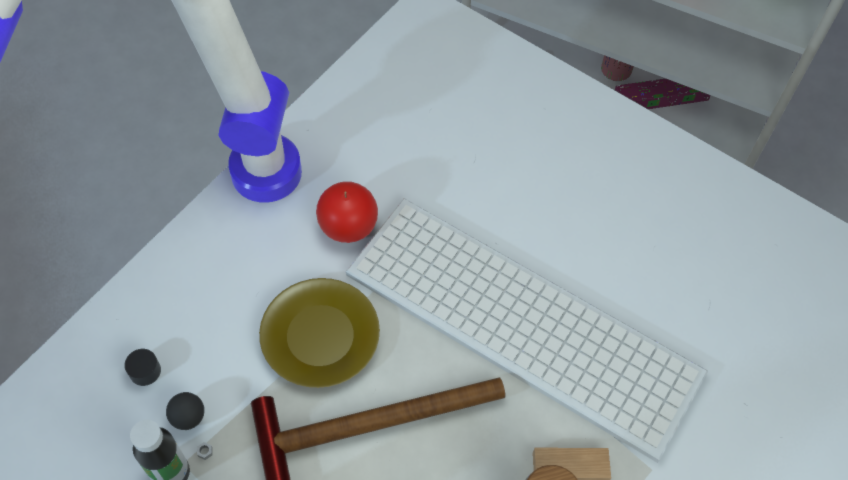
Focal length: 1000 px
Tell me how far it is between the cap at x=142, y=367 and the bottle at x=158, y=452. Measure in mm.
162
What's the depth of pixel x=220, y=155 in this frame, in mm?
2460
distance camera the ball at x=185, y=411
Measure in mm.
1115
